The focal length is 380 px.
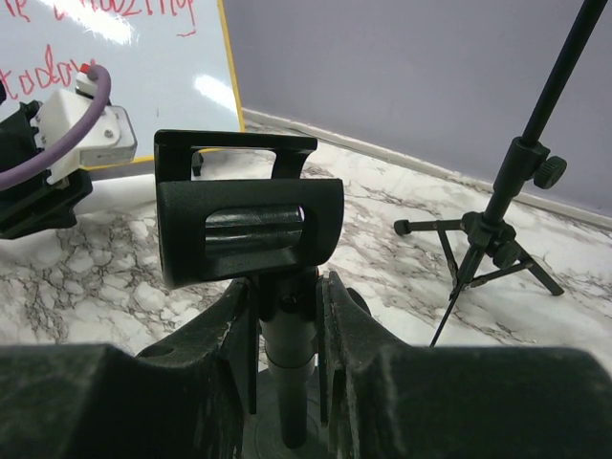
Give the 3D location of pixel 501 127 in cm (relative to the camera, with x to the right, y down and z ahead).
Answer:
(23.8, -12.9, 46.0)

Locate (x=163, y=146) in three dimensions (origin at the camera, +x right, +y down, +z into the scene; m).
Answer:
(-0.040, -0.024, 0.104)

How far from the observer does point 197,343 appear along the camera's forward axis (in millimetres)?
80

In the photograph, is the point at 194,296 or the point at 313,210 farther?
the point at 194,296

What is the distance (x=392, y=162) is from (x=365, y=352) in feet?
1.598

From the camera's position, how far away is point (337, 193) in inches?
3.78

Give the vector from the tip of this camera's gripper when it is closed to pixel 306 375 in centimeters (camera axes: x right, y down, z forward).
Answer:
(0.5, 3.8, 0.1)

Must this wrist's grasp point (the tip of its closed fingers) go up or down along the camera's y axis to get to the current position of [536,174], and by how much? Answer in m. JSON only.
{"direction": "up", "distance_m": 0.057}

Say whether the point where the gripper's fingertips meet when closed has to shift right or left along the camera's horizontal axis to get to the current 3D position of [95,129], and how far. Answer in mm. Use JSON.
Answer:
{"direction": "left", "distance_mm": 150}

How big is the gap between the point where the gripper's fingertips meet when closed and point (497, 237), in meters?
0.210

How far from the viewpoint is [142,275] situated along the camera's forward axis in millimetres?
366

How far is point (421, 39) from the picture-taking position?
449 millimetres

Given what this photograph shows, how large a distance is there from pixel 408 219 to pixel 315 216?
0.357 m

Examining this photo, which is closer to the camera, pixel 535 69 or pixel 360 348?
pixel 360 348

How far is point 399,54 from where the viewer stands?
473mm

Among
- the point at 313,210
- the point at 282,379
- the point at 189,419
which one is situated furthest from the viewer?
the point at 282,379

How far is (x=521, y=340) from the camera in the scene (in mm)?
318

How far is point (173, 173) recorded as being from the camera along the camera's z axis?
10.9cm

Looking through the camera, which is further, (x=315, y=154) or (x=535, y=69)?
(x=315, y=154)

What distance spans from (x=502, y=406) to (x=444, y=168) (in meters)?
0.529

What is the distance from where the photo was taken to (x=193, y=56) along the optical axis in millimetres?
468

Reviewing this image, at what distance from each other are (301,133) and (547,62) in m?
0.338

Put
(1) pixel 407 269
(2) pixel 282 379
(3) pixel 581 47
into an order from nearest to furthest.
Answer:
(2) pixel 282 379, (3) pixel 581 47, (1) pixel 407 269

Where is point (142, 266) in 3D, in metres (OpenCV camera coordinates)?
(-0.167, 0.034, 0.376)

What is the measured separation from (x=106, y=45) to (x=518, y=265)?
1.698 feet

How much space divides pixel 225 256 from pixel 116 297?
0.303m

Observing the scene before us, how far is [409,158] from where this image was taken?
0.540 meters
